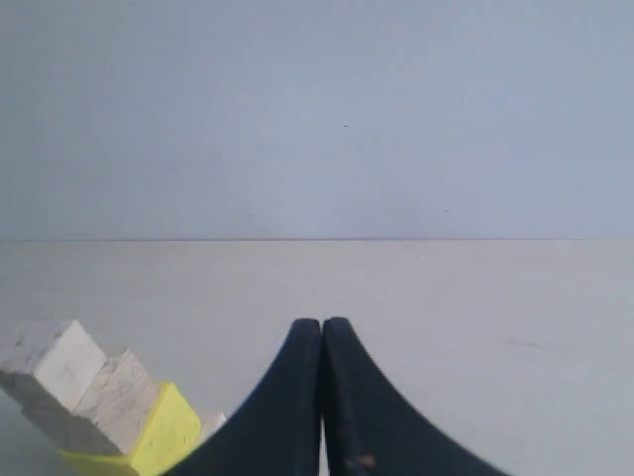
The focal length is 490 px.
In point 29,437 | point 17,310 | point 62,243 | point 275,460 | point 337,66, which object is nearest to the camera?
point 275,460

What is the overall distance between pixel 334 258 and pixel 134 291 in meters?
0.272

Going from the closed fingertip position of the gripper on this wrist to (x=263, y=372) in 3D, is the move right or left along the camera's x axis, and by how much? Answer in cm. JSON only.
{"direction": "left", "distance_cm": 5.5}

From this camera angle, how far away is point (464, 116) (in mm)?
463

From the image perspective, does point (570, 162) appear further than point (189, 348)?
No

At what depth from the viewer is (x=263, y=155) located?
0.560 metres

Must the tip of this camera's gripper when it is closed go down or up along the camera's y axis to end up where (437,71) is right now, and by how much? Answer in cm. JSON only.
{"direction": "up", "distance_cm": 16.6}

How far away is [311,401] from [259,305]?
19.69 inches

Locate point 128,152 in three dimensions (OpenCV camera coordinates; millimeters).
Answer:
(-234, -84, 614)

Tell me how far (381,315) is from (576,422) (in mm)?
194

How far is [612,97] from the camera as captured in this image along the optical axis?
1.360 ft

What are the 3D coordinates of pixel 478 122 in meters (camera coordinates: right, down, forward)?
(0.155, -0.092, 0.464)

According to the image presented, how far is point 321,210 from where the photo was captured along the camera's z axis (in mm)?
595

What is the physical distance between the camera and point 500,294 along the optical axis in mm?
496

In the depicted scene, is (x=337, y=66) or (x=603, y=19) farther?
(x=337, y=66)

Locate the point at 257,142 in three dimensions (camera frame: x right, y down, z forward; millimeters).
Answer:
(-65, -87, 550)

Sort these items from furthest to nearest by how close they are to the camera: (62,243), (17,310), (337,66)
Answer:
(62,243)
(17,310)
(337,66)

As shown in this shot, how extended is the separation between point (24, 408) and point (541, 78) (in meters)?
0.450

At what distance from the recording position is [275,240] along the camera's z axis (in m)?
0.654

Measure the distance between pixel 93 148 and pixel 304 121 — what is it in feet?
0.960

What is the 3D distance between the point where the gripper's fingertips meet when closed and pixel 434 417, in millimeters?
341

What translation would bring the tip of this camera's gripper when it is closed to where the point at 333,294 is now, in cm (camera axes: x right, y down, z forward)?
(1.9, 5.1, 43.5)

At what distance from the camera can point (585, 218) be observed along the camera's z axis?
1.652 feet

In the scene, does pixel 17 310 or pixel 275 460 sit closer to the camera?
pixel 275 460

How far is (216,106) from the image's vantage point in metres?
0.531

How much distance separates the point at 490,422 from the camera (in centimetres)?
40.3

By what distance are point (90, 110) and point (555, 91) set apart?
1.638 ft
